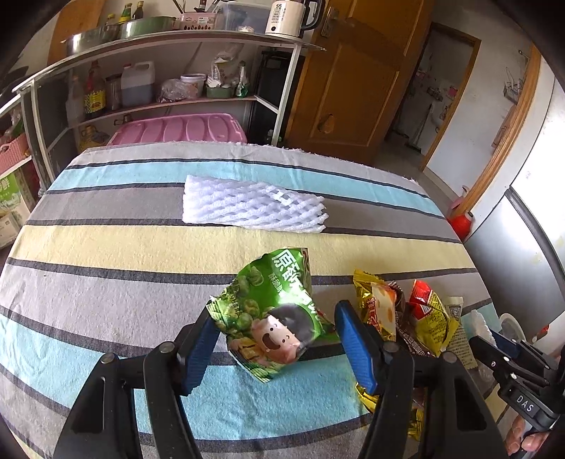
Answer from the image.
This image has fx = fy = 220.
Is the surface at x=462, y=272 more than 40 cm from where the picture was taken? no
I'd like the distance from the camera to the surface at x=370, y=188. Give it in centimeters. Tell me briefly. Looking through the camera, the surface at x=370, y=188 is about 26.4 cm away.
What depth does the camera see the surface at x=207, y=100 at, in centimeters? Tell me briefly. The depth of the surface at x=207, y=100 is 80.5 cm.
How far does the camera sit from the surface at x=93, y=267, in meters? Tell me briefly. The z-distance from the camera to the surface at x=93, y=267 is 0.116 m.
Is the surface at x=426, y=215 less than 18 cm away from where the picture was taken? no
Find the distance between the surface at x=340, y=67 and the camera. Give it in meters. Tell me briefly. The distance from the camera to the surface at x=340, y=67 is 0.764 m.
